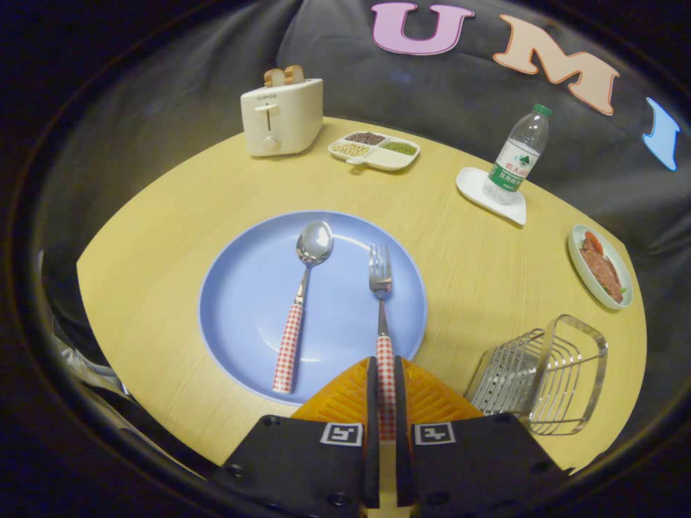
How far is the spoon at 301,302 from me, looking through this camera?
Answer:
It's roughly 0.215 meters from the lens.
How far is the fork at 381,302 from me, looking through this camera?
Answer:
It's roughly 0.210 meters from the lens.
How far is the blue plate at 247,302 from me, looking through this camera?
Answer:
It's roughly 0.219 meters from the lens.
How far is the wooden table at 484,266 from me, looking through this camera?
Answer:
It's roughly 0.253 meters from the lens.
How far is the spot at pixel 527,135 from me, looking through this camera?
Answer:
It's roughly 0.227 meters from the lens.
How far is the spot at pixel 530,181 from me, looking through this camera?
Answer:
It's roughly 0.452 meters from the lens.
